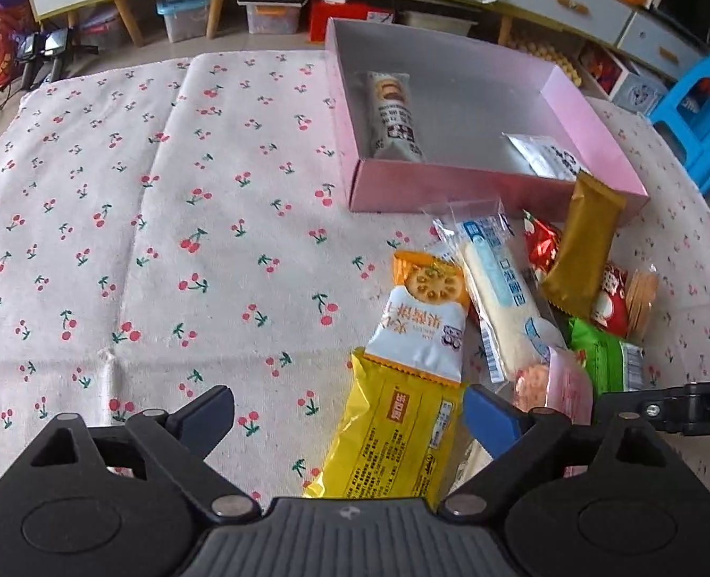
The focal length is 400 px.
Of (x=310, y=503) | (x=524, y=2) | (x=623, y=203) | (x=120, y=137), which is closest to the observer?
(x=310, y=503)

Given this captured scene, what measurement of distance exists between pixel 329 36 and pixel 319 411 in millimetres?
288

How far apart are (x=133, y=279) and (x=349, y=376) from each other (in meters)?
0.132

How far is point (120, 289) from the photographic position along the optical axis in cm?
19.6

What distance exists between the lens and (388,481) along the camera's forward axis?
155 mm

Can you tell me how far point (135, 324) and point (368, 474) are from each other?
141 millimetres

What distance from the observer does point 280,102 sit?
11.29 inches

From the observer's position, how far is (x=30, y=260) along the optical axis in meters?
0.194

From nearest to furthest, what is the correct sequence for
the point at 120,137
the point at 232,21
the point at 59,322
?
1. the point at 59,322
2. the point at 120,137
3. the point at 232,21

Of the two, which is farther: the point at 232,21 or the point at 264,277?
the point at 232,21

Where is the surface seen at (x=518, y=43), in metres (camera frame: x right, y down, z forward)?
(0.541, -0.808, 1.043)

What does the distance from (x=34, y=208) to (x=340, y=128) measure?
0.757 feet

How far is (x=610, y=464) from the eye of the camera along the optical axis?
63 mm

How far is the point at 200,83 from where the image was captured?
0.950ft

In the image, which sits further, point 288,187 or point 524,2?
point 524,2

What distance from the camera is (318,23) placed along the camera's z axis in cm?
87.8

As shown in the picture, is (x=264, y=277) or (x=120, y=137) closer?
(x=264, y=277)

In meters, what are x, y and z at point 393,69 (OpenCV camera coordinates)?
(0.036, -0.204, 0.329)

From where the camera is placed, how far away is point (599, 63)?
1077mm

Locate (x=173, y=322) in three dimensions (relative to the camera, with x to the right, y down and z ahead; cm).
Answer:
(-9.5, 1.7, 19.2)

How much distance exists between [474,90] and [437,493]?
0.346 m

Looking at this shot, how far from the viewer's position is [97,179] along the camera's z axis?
230 mm
